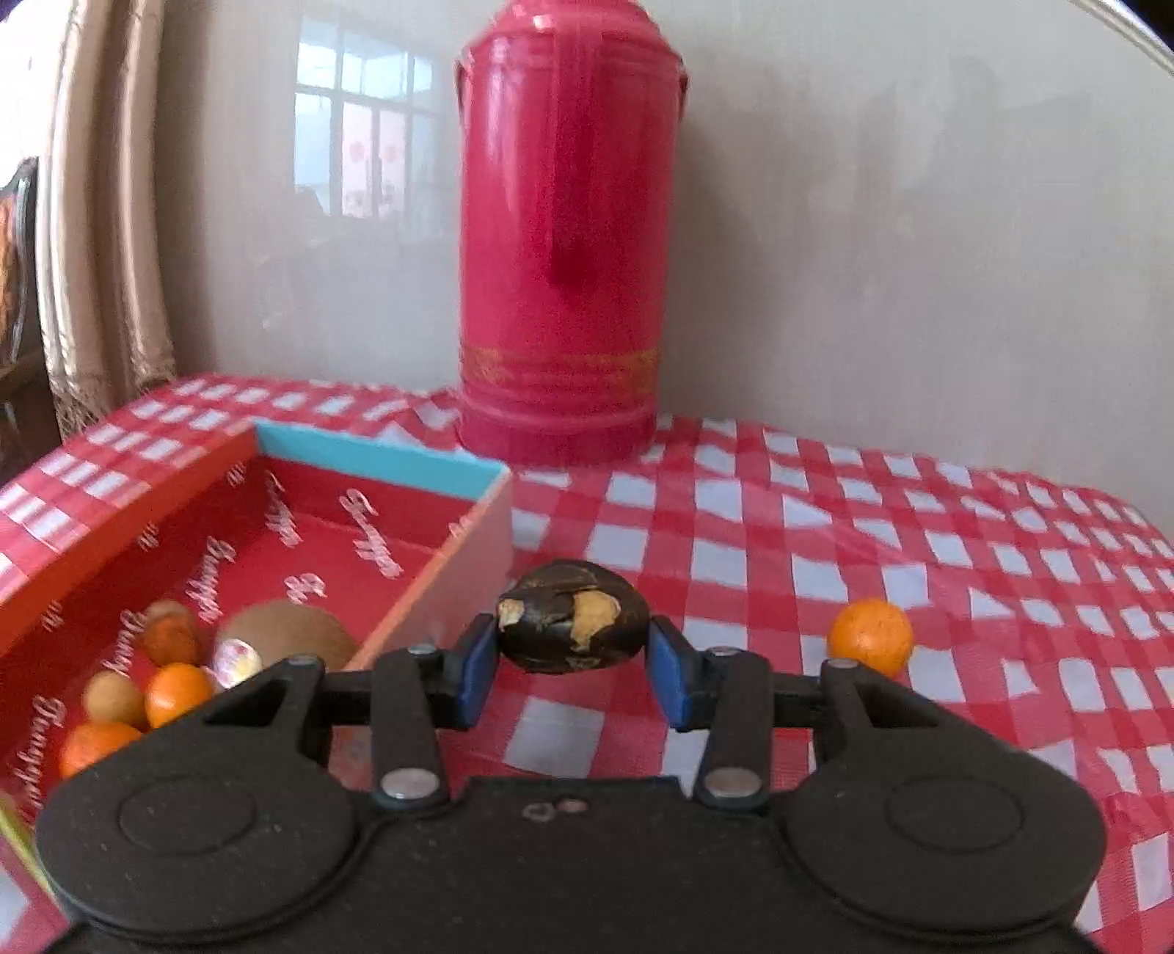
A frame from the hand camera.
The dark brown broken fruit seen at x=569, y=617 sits 12.6 cm from the camera.
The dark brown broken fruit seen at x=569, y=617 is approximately 3.7 cm in width.
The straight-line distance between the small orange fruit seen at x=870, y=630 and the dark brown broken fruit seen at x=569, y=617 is 14.5 cm.
